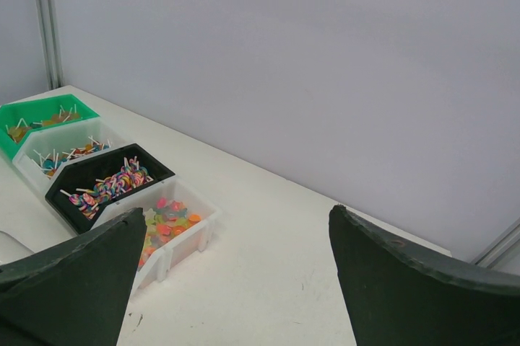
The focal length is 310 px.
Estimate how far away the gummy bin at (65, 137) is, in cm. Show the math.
Actual size ~ 18.7 cm
Edge pixels: (21, 174), (106, 122)
Size in the image = sqrt((106 - 21)**2 + (174 - 122)**2) = 100 px
Distance = focal length * actual size / size in the image = 310 * 18.7 / 100 = 58.0 cm
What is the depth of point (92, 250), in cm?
9.5
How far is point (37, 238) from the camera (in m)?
0.490
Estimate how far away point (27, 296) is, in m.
0.066
